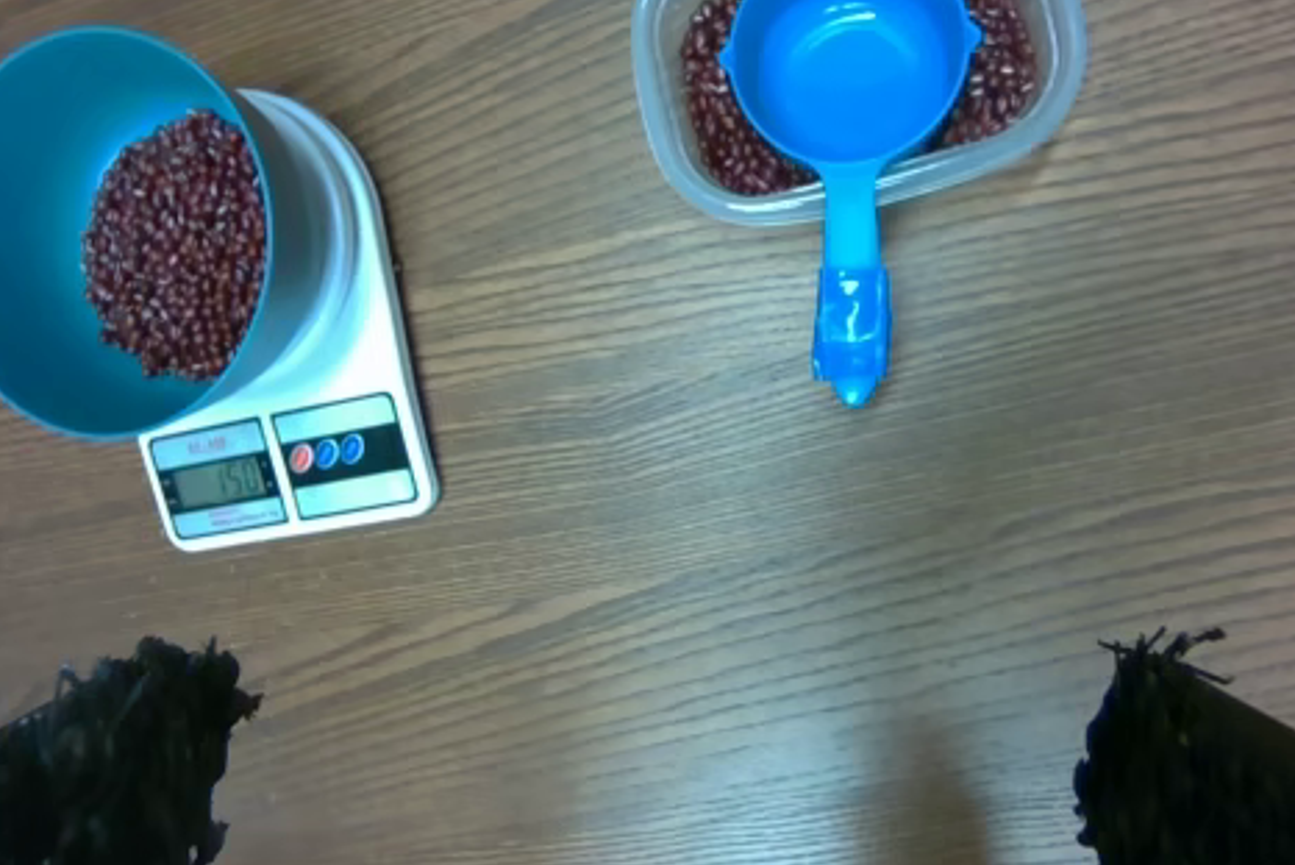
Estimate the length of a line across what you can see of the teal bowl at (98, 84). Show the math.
Physical size ~ 16.5 cm
Edges: (22, 47), (201, 406)
Size in pixels = sqrt((201 - 22)**2 + (406 - 47)**2) = 401 px
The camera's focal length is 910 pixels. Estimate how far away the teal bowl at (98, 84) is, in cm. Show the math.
Distance = focal length * physical size / size in pixels = 910 * 16.5 / 401 = 37.4 cm
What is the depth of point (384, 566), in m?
0.46
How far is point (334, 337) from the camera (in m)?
0.43
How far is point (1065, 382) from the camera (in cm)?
38.6
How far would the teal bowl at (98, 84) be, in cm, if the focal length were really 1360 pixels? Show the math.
Distance = focal length * physical size / size in pixels = 1360 * 16.5 / 401 = 56.0 cm
